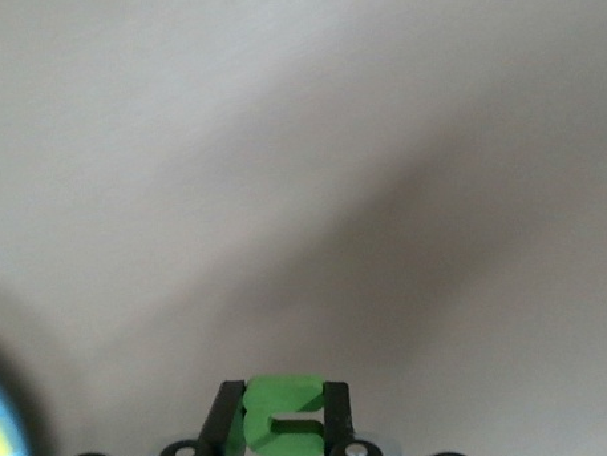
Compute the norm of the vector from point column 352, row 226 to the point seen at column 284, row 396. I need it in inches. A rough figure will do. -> 5 inches
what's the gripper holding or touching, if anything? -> a green object with a slot in it
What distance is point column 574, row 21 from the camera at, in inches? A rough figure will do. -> 9 inches
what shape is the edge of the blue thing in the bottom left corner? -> curved, like part of a circle
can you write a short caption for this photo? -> a robot gripper's black fingers on either side of a green object, in front of a plain pale surface with soft shadows.
